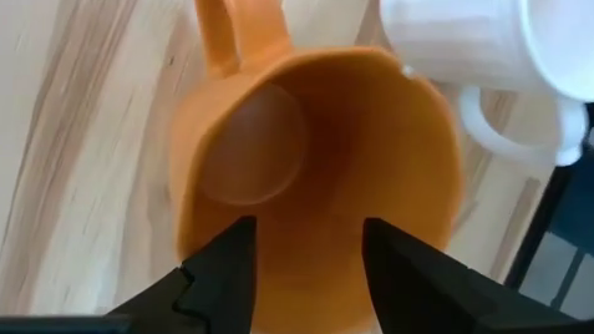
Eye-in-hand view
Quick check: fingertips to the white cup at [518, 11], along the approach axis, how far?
Around 40 mm forward.

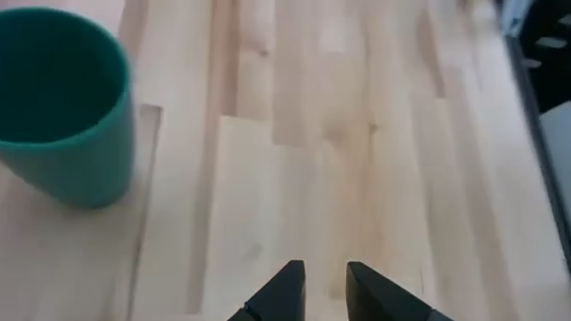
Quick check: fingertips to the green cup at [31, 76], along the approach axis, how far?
Around 120 mm forward.

